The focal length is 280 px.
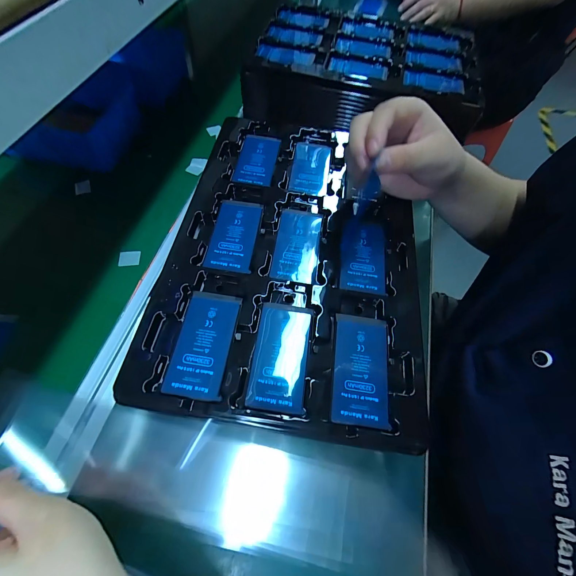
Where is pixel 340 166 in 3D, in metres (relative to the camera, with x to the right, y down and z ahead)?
(0.061, -0.142, 0.329)

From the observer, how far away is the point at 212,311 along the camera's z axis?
0.778ft

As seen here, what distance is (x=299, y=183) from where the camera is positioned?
1.037 feet

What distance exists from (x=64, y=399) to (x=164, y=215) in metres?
0.255

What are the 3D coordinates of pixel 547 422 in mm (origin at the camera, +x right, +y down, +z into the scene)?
(172, 89, 187)

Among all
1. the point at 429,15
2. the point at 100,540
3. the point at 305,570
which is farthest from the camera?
the point at 429,15

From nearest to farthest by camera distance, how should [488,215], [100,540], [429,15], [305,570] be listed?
[100,540] < [305,570] < [488,215] < [429,15]

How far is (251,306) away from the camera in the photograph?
237mm

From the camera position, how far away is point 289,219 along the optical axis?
11.41 inches

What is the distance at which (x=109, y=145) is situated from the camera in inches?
16.28

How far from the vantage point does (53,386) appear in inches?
10.80

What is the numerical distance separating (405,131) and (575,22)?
1.071 meters

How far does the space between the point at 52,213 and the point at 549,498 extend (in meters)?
0.568

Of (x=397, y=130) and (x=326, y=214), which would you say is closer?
(x=397, y=130)

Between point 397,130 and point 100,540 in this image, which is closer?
point 100,540

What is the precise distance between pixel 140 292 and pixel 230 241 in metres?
0.139

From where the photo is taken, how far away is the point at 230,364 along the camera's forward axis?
0.220 metres

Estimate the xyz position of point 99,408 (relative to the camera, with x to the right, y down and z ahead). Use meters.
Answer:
(-0.179, 0.114, 0.267)

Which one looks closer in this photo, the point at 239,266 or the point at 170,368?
the point at 170,368

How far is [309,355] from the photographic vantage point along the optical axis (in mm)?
228

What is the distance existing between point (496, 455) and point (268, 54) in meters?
0.543

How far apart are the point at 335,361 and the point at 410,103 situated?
0.709ft

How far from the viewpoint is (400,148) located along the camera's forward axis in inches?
8.70
